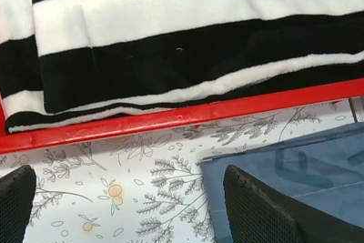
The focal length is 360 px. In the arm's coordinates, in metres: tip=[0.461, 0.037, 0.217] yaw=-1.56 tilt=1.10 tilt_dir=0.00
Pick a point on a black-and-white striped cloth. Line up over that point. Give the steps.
Black-and-white striped cloth: pixel (204, 4)
Where the gripper would land: (125, 193)
Error right in the image ≈ 0.072 m
Error up in the image ≈ 0.170 m
Image right, in the arm's axes = (cos(yaw), sin(yaw)) = (cos(-1.56), sin(-1.56)) = (0.011, -1.000)
Image up, in the arm's axes = (-sin(yaw), cos(yaw)) = (1.000, 0.011)
Move = error right × image right + error up × image up = 0.072 × (0.011, -1.000) + 0.170 × (1.000, 0.011) = (0.171, -0.070) m
New position = tip + move = (0.461, 0.037) + (0.171, -0.070) = (0.632, -0.033) m
Length of the move = √(0.171² + (-0.070)²) = 0.185 m
Lined up already (within 0.02 m)? 0.185 ≥ 0.02, so no
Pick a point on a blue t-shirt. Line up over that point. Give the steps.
Blue t-shirt: pixel (331, 187)
Where the gripper would land: (125, 193)
Error right in the image ≈ 0.192 m
Error up in the image ≈ 0.006 m
Image right, in the arm's axes = (cos(yaw), sin(yaw)) = (cos(-1.56), sin(-1.56)) = (0.011, -1.000)
Image up, in the arm's axes = (-sin(yaw), cos(yaw)) = (1.000, 0.011)
Move = error right × image right + error up × image up = 0.192 × (0.011, -1.000) + 0.006 × (1.000, 0.011) = (0.008, -0.192) m
New position = tip + move = (0.461, 0.037) + (0.008, -0.192) = (0.469, -0.155) m
Length of the move = √(0.008² + (-0.192)²) = 0.192 m
Lined up already (within 0.02 m)? 0.192 ≥ 0.02, so no
